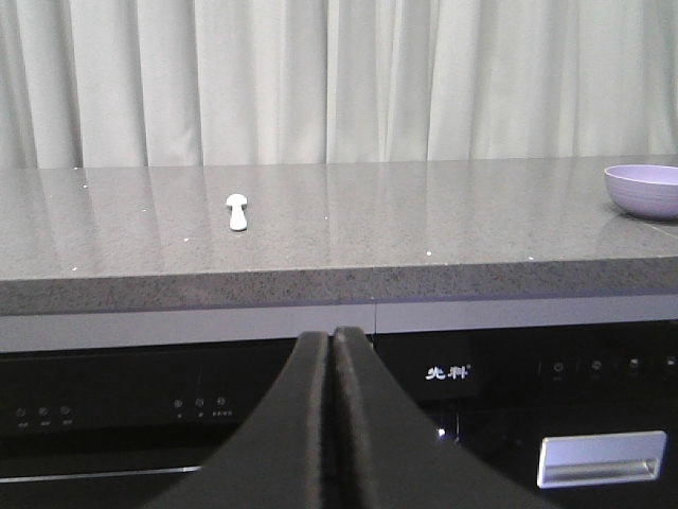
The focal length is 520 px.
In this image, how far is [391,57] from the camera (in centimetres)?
111.2

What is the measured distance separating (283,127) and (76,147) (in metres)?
0.459

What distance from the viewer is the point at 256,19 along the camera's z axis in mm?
1093

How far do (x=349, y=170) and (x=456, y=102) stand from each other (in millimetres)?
285

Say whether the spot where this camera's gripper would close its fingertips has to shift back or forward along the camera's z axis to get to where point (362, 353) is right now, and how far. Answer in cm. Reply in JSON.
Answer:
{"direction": "back", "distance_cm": 1.8}

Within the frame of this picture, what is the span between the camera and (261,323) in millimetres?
587

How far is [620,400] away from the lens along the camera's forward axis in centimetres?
65.2

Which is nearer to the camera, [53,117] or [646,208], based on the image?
[646,208]

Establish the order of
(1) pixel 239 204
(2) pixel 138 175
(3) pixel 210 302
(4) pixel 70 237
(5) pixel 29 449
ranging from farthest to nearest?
(2) pixel 138 175, (1) pixel 239 204, (4) pixel 70 237, (5) pixel 29 449, (3) pixel 210 302

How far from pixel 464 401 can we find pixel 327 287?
0.756 ft

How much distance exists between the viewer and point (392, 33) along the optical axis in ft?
3.600

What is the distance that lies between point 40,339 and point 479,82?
97.6 cm

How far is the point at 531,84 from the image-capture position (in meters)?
1.155

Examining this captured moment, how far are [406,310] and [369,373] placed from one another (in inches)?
20.03

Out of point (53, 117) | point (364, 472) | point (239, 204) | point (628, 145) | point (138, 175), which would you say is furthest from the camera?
point (628, 145)

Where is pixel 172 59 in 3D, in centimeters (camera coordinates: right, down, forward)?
(-32.3, -35.7, 108.9)

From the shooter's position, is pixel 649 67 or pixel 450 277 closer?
pixel 450 277

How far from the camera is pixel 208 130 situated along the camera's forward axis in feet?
3.727

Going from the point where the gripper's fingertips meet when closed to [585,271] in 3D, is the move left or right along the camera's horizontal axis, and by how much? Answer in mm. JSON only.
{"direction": "right", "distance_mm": 283}

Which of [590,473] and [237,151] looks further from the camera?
[237,151]

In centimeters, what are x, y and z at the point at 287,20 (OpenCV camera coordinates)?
(-8.2, -43.0, 106.8)

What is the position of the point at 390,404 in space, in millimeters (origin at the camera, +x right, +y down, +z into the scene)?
(10, 28, 85)

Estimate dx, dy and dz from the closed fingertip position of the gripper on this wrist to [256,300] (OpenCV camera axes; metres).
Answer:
(-0.078, 0.044, 0.450)

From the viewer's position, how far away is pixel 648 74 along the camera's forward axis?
1175 mm

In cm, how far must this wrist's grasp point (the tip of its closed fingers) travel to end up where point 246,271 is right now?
45.0

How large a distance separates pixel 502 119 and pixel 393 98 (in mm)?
257

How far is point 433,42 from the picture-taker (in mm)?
1125
